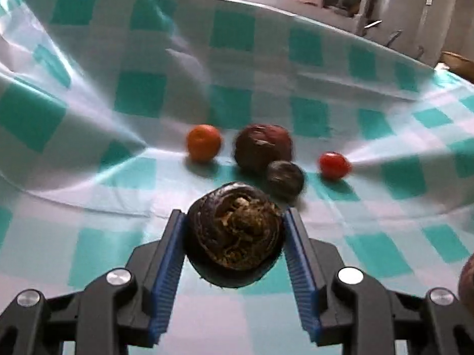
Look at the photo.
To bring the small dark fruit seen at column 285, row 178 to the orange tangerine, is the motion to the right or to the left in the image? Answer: Left
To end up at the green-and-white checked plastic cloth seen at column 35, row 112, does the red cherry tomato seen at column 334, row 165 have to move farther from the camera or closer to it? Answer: Closer
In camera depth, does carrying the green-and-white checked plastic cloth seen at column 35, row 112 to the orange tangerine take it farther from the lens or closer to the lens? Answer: Farther
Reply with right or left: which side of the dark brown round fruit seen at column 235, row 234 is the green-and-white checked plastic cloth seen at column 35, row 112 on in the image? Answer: Left
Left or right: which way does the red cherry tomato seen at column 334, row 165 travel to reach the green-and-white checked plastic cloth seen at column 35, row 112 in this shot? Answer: Left
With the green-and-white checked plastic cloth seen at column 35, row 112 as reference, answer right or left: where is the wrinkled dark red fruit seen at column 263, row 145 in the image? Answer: Right
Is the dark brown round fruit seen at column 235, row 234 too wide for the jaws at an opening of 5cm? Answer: No
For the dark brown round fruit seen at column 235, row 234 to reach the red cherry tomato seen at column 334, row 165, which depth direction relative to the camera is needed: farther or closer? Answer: Farther
